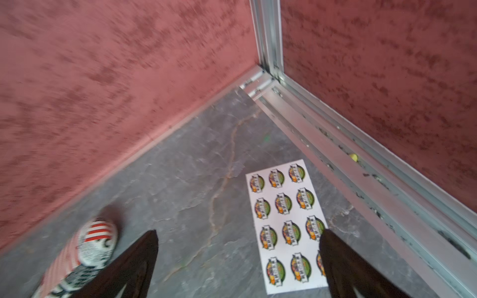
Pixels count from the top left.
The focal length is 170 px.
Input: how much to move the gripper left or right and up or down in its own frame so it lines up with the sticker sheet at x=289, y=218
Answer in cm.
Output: Right: 6.0 cm, down: 6.6 cm.
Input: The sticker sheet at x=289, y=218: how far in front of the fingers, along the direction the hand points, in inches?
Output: 2.9 in.
